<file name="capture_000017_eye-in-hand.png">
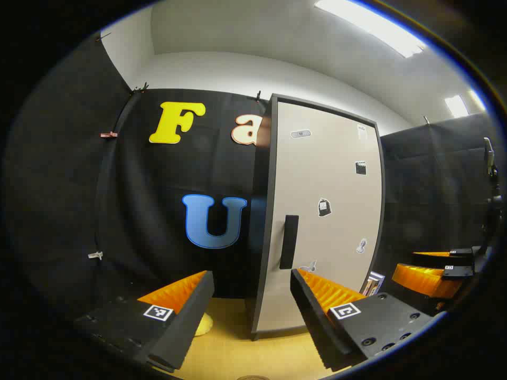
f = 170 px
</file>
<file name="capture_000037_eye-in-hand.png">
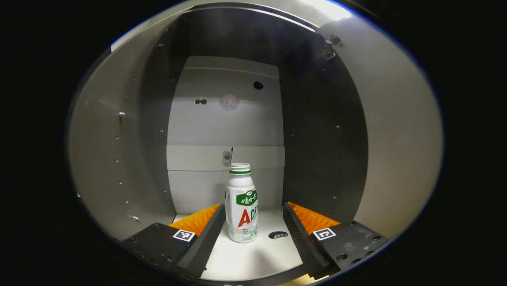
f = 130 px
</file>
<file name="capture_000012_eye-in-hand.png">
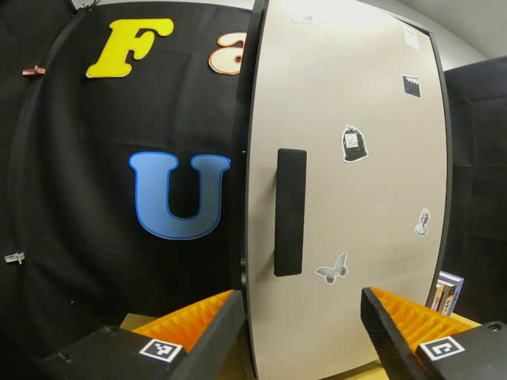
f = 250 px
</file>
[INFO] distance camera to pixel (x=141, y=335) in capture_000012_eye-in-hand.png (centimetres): 8.0
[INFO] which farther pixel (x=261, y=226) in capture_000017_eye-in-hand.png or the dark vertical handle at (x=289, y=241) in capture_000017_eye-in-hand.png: pixel (x=261, y=226) in capture_000017_eye-in-hand.png
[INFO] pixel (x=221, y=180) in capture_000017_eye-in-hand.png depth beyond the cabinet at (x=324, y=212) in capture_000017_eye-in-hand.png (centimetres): 46.8
